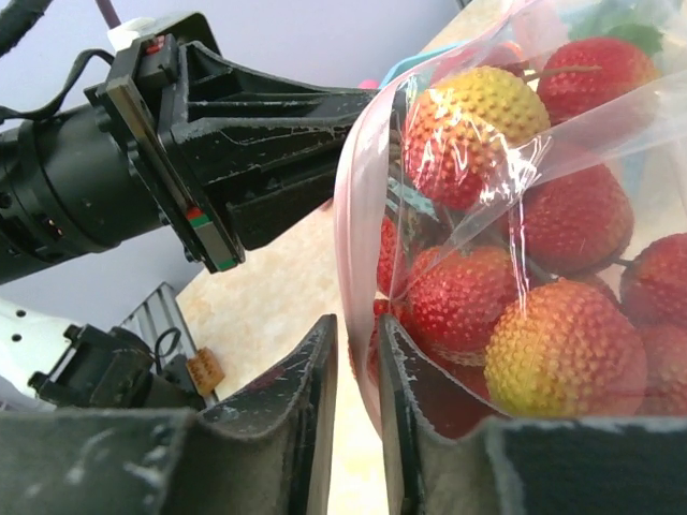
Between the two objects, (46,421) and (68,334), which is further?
(68,334)

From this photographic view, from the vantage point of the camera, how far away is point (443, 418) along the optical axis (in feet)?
0.234

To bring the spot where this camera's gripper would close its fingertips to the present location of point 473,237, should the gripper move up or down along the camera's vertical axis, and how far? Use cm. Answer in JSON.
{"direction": "up", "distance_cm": 2.7}

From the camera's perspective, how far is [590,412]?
10.9cm

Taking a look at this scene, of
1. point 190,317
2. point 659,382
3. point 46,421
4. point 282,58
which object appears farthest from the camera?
point 282,58

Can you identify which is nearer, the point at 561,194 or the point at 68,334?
the point at 561,194

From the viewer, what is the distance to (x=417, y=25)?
804 millimetres

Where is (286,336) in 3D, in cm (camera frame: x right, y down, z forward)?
(-6.2, 8.6, 50.9)

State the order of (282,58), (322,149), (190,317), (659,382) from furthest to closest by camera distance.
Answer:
1. (282,58)
2. (190,317)
3. (322,149)
4. (659,382)

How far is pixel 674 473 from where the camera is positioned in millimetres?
30

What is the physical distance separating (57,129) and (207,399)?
394 millimetres

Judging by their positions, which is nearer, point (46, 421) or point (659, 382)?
point (46, 421)

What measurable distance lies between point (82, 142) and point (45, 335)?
0.305 metres

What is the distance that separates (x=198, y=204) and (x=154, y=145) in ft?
0.078

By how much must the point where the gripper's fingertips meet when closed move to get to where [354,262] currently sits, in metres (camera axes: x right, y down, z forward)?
(-0.002, -0.020, -0.017)

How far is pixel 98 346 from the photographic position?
16.81 inches

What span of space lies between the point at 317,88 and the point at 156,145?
66 mm

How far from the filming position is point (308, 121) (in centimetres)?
15.9

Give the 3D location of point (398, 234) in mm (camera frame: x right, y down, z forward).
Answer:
(16, -7, 136)

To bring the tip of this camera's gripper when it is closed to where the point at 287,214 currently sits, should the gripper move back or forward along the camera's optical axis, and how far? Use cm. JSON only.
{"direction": "forward", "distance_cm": 3.1}

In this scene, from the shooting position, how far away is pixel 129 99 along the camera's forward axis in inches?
5.81

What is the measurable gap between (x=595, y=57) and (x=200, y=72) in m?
0.160

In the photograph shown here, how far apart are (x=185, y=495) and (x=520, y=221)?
0.113 m

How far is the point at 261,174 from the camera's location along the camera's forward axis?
173 mm

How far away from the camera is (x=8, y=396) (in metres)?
0.711

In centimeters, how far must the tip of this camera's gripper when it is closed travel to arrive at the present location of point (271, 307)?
42.0

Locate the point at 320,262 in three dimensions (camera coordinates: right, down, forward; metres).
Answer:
(-0.027, 0.006, 0.557)
